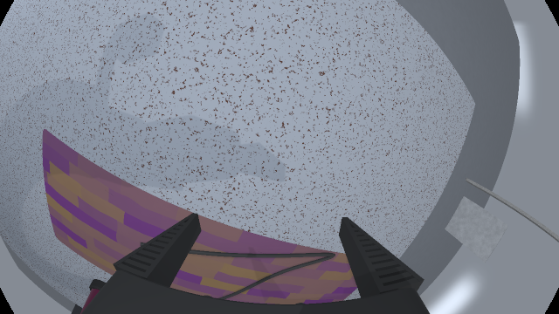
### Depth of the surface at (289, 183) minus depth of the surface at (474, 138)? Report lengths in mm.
Roughly -1111 mm.

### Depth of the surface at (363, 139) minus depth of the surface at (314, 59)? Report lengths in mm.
Roughly 36 mm.

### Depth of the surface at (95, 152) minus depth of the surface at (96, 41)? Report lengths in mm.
Roughly 36 mm.

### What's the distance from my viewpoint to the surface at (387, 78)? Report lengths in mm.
Roughly 177 mm.

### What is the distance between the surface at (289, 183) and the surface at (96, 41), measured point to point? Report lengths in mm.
Roughly 261 mm.

